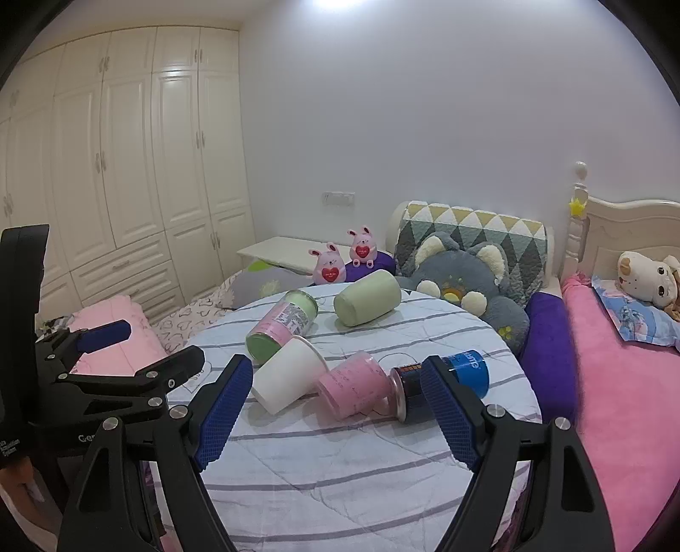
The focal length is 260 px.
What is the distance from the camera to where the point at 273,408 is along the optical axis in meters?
0.27

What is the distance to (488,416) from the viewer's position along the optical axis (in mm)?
71

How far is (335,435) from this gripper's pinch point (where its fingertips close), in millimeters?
178

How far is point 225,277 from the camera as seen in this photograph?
80.42 inches

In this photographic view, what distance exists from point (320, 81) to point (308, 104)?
179 millimetres

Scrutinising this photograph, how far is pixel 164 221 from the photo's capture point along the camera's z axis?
1516 mm

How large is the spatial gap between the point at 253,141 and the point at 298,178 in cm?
58.9

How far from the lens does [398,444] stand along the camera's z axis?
0.779 ft

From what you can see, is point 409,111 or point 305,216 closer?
point 409,111

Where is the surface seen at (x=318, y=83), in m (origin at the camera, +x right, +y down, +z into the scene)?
(-0.097, -1.252, 1.216)

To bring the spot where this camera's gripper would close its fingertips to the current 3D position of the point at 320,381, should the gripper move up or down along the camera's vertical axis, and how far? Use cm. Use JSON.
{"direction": "down", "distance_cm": 6.3}

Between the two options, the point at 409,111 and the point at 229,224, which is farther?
the point at 229,224

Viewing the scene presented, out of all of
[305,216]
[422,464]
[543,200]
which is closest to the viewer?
[422,464]

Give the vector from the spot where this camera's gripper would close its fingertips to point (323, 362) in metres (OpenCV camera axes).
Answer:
(-0.015, 0.048, 0.172)

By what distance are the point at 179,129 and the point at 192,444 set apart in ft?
6.86

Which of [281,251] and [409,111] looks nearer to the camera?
[409,111]

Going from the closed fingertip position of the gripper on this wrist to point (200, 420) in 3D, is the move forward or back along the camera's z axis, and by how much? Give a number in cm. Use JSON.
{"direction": "back", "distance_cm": 5.9}

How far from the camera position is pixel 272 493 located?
0.630ft

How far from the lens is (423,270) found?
0.95m

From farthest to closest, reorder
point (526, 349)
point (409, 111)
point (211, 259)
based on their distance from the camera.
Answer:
point (211, 259), point (409, 111), point (526, 349)

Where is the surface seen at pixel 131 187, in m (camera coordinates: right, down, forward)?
(-1.354, -0.692, 1.248)

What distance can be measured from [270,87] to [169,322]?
172.9 centimetres

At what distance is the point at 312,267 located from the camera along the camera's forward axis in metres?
1.35

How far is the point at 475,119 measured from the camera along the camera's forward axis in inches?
33.11

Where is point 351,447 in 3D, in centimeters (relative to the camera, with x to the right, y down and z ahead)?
(1.7, 16.6, 24.2)

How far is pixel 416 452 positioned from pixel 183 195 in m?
1.99

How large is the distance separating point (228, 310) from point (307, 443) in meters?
1.24
